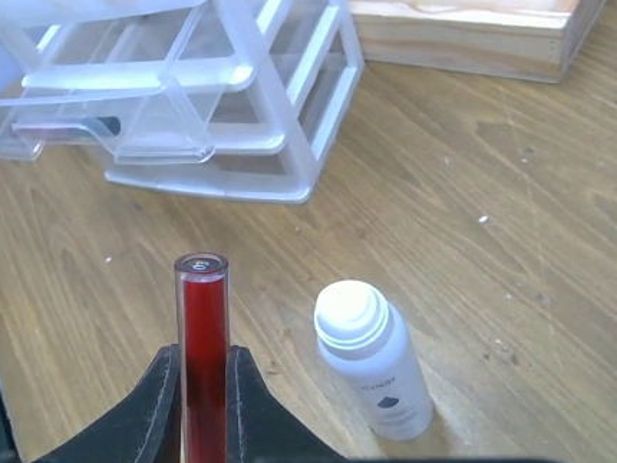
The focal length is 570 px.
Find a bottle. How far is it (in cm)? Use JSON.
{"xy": [365, 341], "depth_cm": 24.5}
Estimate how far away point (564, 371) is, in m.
0.337
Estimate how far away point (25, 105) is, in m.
0.364
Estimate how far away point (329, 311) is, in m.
0.247
